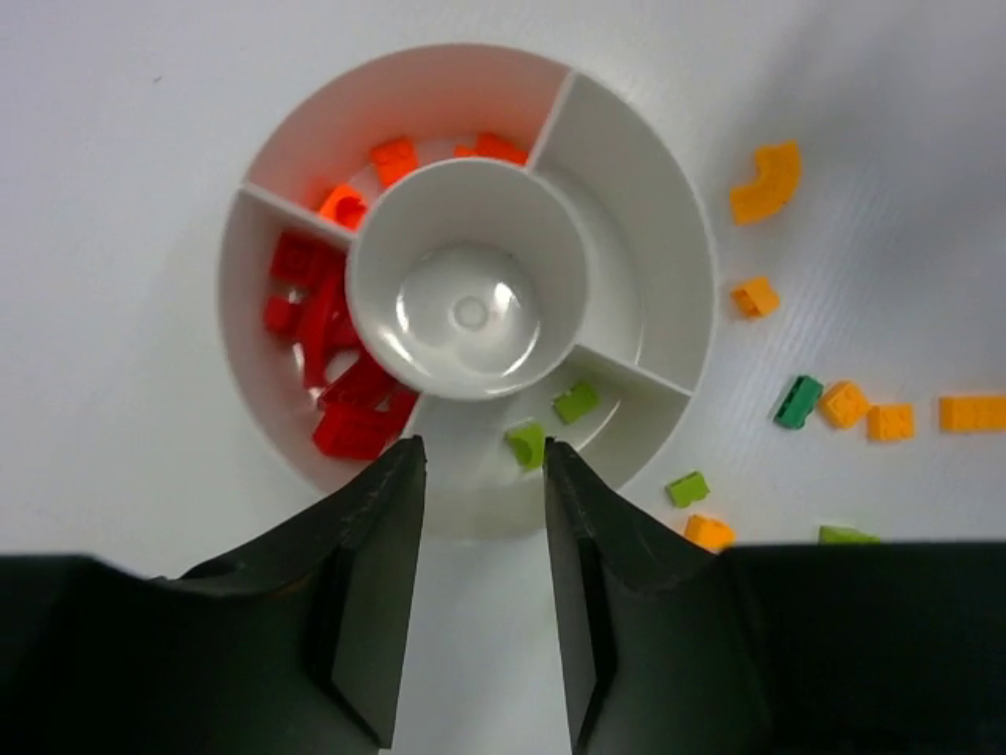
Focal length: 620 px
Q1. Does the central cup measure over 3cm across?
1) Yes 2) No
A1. 1) Yes

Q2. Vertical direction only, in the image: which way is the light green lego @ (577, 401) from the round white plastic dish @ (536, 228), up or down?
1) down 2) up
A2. 1) down

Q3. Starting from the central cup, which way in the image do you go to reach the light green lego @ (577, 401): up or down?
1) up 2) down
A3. 2) down

